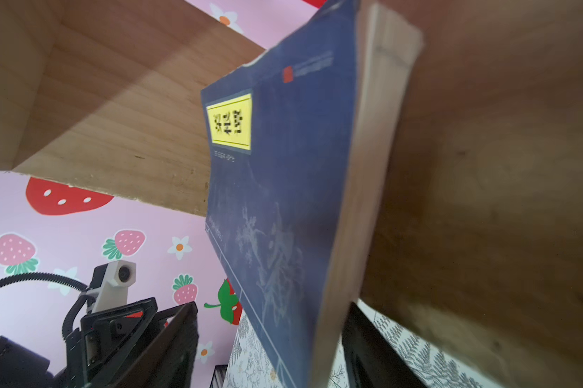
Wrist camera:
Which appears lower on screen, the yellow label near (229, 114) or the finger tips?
the finger tips
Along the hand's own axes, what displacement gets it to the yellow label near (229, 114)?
0.031 m left / 0.052 m up / 0.115 m forward
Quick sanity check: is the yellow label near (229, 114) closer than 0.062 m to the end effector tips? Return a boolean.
false
